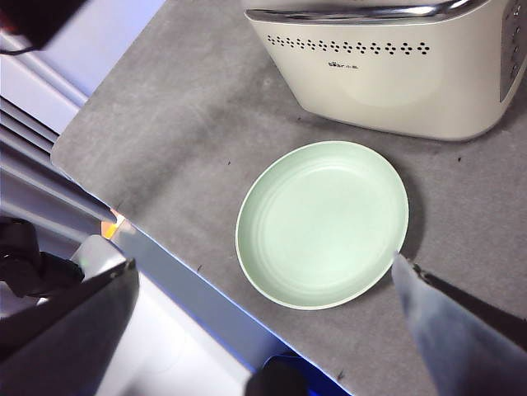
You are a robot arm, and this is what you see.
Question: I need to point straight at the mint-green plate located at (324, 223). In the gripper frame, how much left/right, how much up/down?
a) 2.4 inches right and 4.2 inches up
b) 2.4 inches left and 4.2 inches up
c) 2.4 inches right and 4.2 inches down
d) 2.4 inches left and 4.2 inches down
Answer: c

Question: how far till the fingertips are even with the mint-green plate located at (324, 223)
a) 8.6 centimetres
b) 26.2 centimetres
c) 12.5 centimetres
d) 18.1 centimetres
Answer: b

